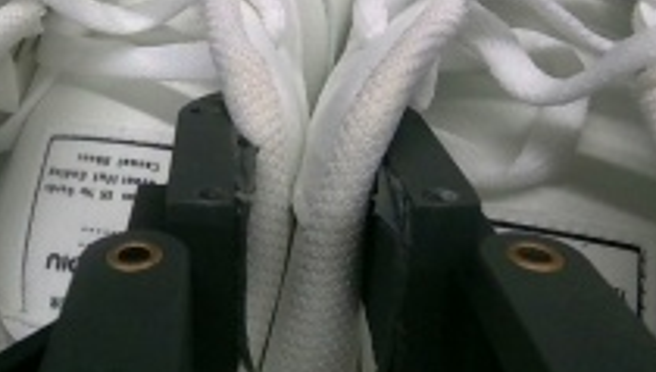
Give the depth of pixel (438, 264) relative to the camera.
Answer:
The scene depth at pixel (438, 264) is 0.077 m.
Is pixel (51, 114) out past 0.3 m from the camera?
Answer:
no
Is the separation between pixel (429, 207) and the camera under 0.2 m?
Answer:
yes
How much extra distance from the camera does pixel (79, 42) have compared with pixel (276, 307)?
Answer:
The offset in depth of pixel (79, 42) relative to pixel (276, 307) is 0.044 m.
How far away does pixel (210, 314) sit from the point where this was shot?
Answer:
Pixel (210, 314) lies at roughly 0.080 m from the camera.
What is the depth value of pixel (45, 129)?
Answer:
Pixel (45, 129) sits 0.141 m from the camera.
